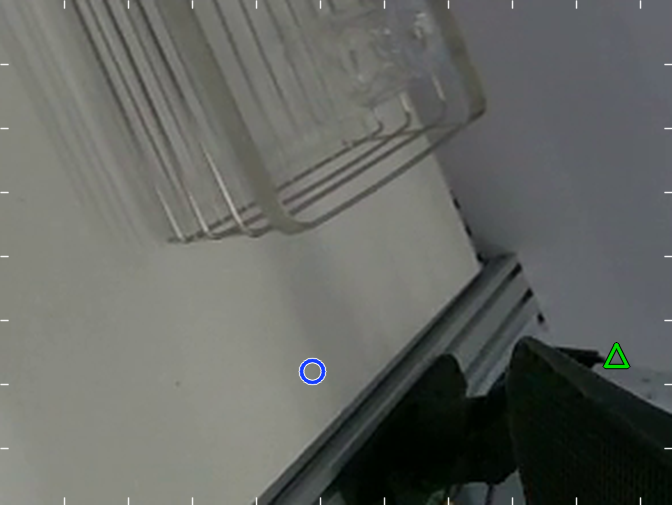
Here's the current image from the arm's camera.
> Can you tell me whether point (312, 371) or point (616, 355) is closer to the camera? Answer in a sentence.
I'd say point (312, 371).
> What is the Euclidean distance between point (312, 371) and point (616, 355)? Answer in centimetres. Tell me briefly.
Close to 43.1 centimetres.
